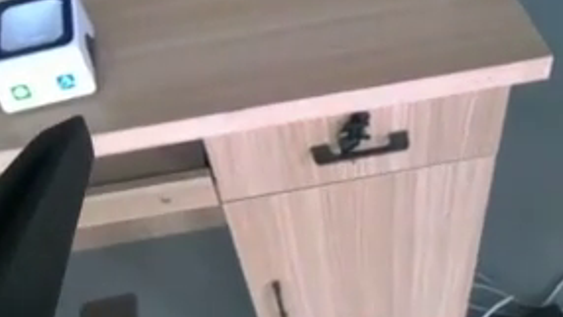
The camera is separated from pixel (461, 56) by 624 millimetres.
The camera is separated from pixel (331, 63) by 643 millimetres.
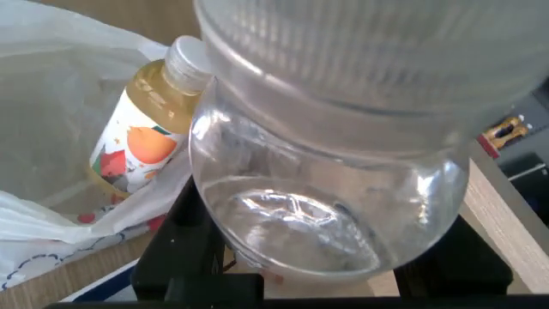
The camera is separated from pixel (46, 166) by 246 millimetres.
The camera is separated from pixel (134, 114) by 205 millimetres.
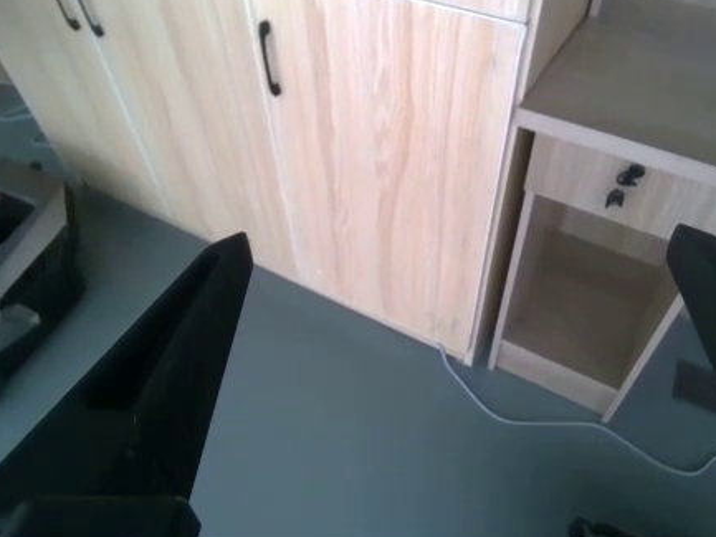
The camera is separated from pixel (473, 108) by 755 millimetres.
The camera is separated from pixel (285, 308) by 1316 millimetres.
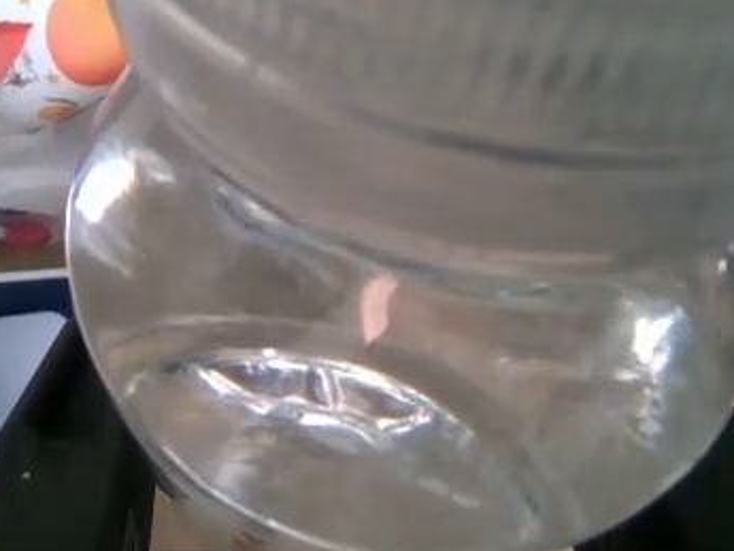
The camera is separated from pixel (3, 264) by 263 millimetres.
The camera is separated from pixel (77, 73) by 230 millimetres.
